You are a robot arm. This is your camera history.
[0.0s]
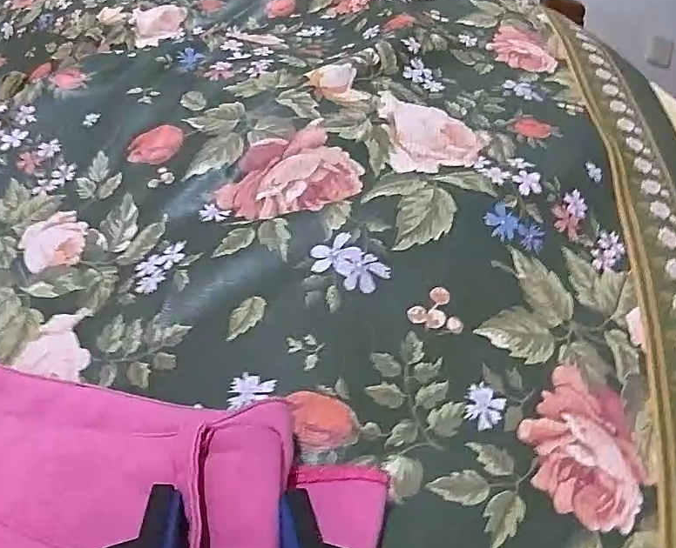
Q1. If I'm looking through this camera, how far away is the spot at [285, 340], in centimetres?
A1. 17.1 centimeters

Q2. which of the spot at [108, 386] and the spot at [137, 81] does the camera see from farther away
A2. the spot at [137, 81]

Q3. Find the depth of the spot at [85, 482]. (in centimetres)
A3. 12.1 centimeters

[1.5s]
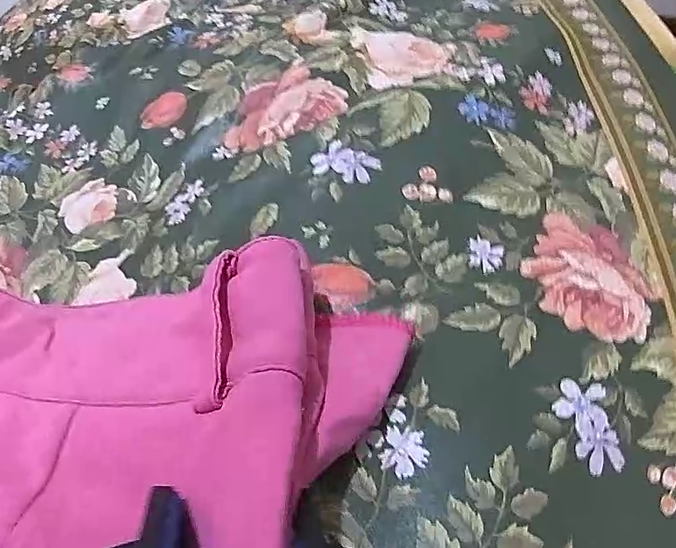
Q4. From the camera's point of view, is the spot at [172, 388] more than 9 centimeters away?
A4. yep

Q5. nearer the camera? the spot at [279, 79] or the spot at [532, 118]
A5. the spot at [532, 118]

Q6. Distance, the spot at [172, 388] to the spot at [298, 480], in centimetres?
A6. 4.8 centimeters

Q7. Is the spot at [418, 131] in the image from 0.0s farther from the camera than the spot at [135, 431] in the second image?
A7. yep

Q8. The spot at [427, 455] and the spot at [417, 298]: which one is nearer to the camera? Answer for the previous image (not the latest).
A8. the spot at [427, 455]

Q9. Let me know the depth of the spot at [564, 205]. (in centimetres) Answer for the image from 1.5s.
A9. 19.8 centimeters

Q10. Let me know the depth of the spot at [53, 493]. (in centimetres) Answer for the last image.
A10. 11.9 centimeters

